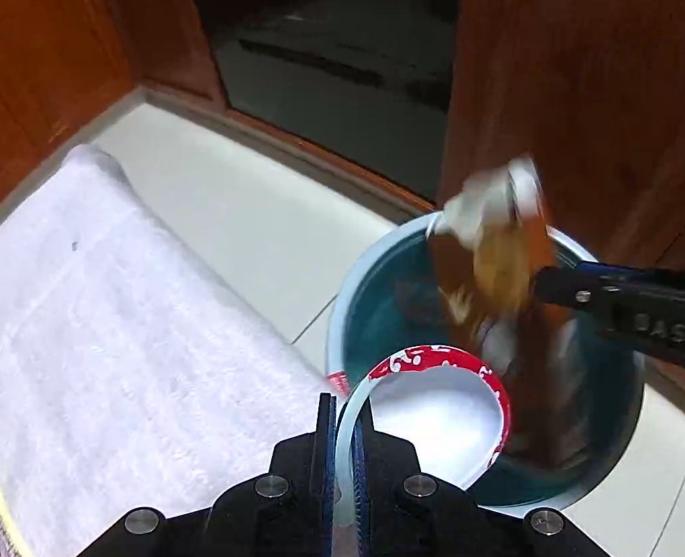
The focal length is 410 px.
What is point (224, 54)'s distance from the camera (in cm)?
80.5

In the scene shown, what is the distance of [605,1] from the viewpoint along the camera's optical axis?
0.939ft

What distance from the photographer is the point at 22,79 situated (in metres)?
0.826

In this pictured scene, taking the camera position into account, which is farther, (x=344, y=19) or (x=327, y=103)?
(x=327, y=103)

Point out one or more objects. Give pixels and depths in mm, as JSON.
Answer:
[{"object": "red-and-white paper bowl", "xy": [439, 405], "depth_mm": 124}]

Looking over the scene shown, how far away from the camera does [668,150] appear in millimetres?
351

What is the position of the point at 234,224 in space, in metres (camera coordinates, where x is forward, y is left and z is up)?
(0.923, 0.247, 0.127)

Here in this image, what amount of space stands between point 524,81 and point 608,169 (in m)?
0.155

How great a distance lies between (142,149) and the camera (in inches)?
44.05

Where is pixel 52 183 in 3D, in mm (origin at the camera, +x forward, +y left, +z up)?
(311, 272, 94)

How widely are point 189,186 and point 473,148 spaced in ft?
2.399

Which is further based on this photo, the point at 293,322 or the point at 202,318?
the point at 293,322

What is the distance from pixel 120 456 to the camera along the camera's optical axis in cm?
18.2

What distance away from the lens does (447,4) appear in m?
0.421

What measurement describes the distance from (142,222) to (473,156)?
495 mm

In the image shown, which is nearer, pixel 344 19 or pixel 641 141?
pixel 641 141

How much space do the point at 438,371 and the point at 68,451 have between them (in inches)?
8.21

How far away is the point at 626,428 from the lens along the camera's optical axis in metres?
0.217
